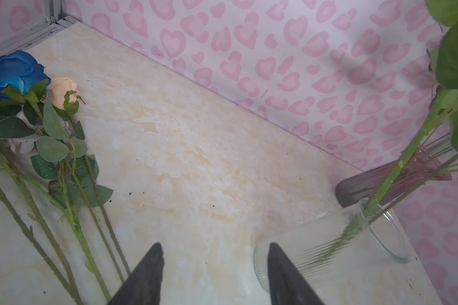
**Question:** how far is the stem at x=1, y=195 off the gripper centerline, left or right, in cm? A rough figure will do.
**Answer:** 25 centimeters left

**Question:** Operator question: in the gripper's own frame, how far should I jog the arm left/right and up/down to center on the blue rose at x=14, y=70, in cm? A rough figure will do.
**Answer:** 25 centimeters left, 5 centimeters up

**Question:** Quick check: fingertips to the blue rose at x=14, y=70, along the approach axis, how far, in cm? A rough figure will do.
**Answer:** 20 centimeters

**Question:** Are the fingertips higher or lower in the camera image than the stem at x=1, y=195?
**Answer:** lower

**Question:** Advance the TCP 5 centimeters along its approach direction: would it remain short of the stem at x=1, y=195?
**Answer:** yes

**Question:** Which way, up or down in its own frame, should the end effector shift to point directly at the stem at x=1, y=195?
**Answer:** down

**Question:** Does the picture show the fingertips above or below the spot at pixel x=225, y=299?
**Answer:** above

